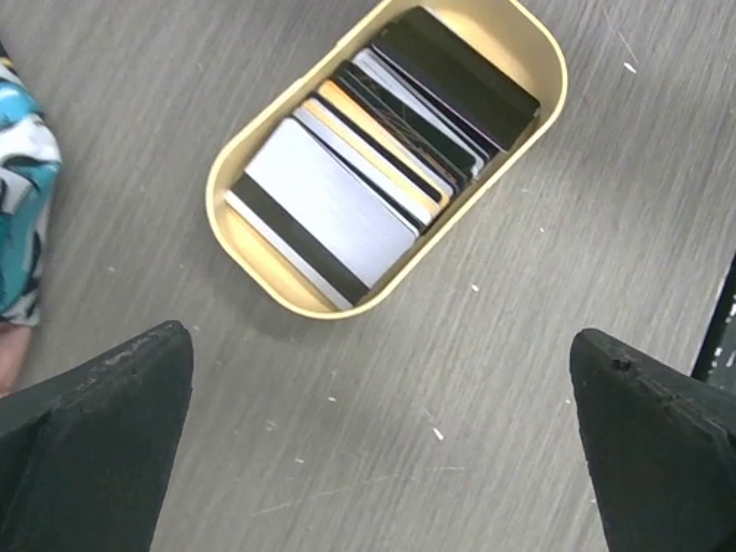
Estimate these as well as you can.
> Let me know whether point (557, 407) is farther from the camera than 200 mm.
Yes.
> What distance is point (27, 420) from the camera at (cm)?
The depth is 8.8 cm.
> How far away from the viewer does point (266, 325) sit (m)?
Looks like 0.331 m.
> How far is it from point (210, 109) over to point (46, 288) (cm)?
12.5 cm
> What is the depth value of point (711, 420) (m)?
Depth: 0.085 m.
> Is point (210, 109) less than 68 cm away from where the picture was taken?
Yes.
